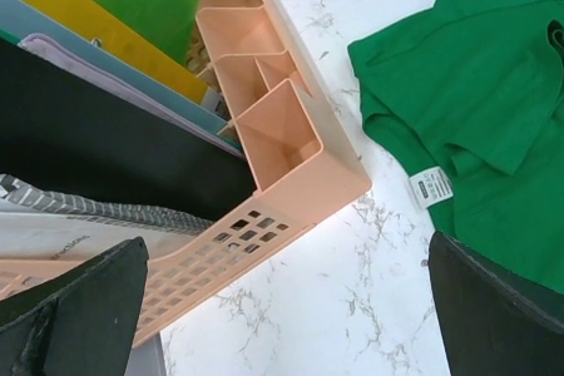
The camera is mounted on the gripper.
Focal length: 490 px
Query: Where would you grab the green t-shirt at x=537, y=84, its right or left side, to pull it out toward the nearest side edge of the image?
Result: right
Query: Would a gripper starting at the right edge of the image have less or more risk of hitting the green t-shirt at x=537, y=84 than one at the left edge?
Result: more
